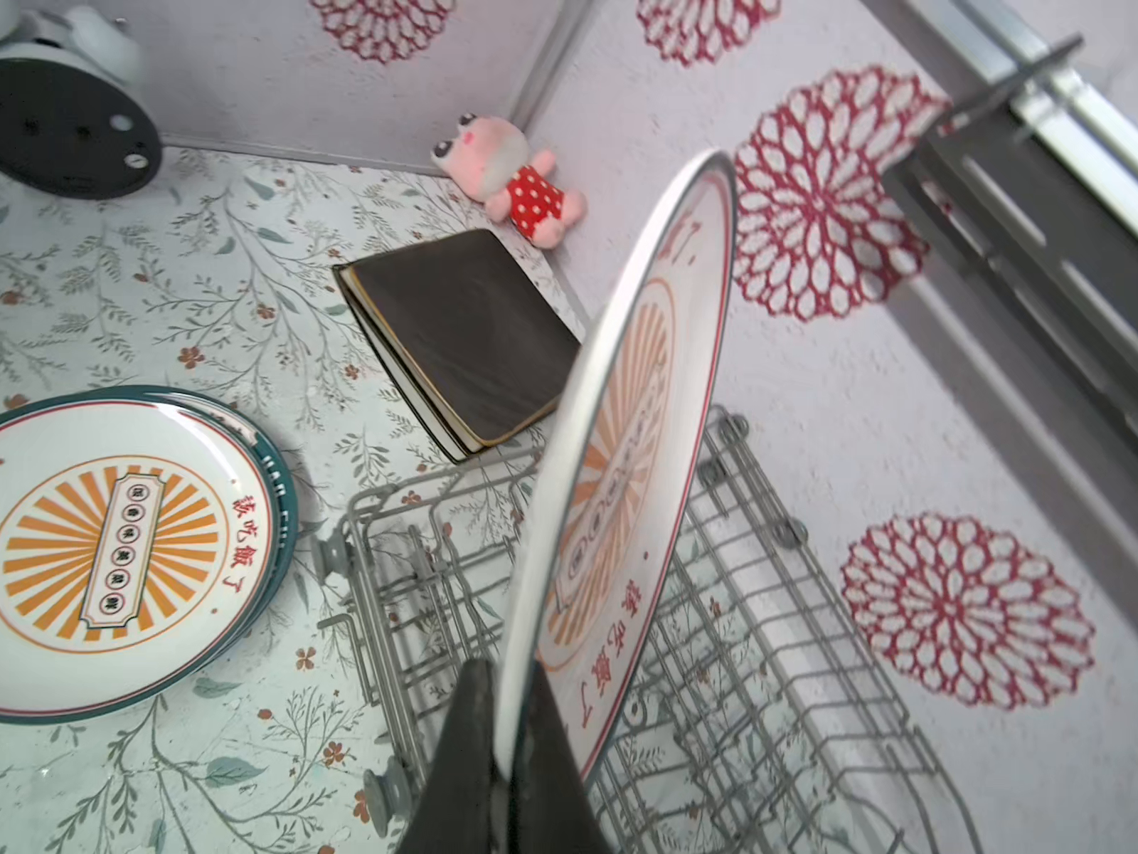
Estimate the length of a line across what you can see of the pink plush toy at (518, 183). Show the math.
Real span: about 18.3 cm
Edge pixels: (459, 130), (567, 227)
Span in the image = sqrt((567 - 459)^2 + (227 - 130)^2) = 145 px
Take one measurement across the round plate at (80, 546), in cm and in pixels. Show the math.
Real span: about 17.8 cm
Edge pixels: (31, 406), (126, 704)
Span in the image = sqrt((126 - 31)^2 + (704 - 406)^2) = 313 px
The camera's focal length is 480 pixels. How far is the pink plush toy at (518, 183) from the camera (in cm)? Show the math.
Distance = focal length * real span / span in the image = 480 * 18.3 / 145 = 60.6 cm
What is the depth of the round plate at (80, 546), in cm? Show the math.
Distance = focal length * real span / span in the image = 480 * 17.8 / 313 = 27.3 cm
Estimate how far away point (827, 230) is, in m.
0.463
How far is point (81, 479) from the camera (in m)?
0.299
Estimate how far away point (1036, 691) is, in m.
0.408
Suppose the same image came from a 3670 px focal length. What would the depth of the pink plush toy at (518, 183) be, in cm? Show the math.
Distance = focal length * real span / span in the image = 3670 * 18.3 / 145 = 463.2 cm
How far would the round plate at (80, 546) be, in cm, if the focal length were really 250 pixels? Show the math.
Distance = focal length * real span / span in the image = 250 * 17.8 / 313 = 14.2 cm
